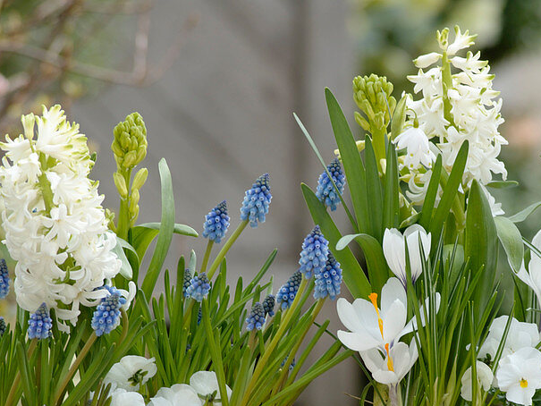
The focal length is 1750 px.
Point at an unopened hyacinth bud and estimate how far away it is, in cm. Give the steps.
Pixel: (130, 141)
Opposite edges: (123, 170), (133, 114)
Apparent span = √((133 - 123)² + (170 - 114)²) = 57 px
Actual span ≈ 3.7 cm
Distance = focal length × actual span / apparent span = 1750 × 3.7 / 57 = 113.6 cm
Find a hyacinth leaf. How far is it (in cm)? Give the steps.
Pixel: (349, 159)
Opposite edges: (329, 89), (367, 225)
Apparent span = √((367 - 329)² + (225 - 89)²) = 141 px
Actual span ≈ 9.1 cm
Distance = focal length × actual span / apparent span = 1750 × 9.1 / 141 = 112.9 cm
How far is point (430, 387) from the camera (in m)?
1.141
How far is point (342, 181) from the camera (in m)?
1.159
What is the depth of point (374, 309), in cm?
112.5
